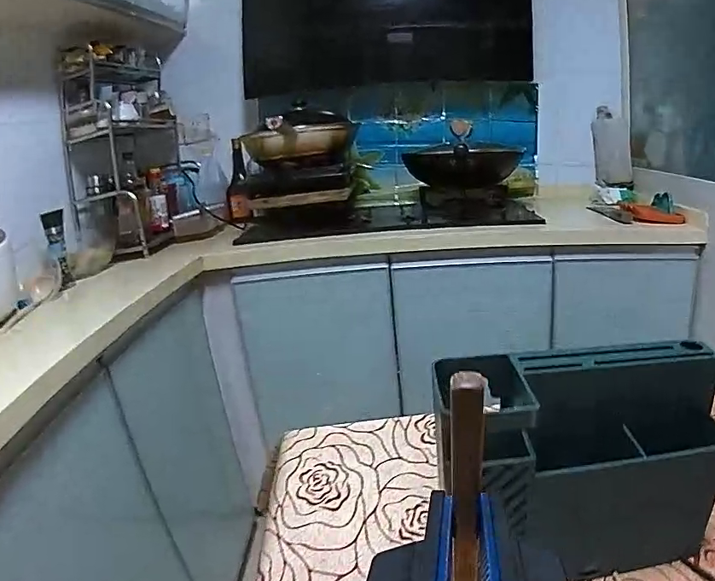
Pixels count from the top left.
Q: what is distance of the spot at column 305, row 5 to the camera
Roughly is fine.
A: ~1.4 meters.
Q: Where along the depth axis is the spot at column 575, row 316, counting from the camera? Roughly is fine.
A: ~1.2 meters.
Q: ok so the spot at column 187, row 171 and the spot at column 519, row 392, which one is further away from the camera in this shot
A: The spot at column 187, row 171.
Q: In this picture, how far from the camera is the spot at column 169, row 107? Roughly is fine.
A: ~1.5 meters.
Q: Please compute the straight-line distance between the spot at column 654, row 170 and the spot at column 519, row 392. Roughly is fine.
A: ~1.4 meters.
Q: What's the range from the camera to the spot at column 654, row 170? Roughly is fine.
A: ~1.4 meters.
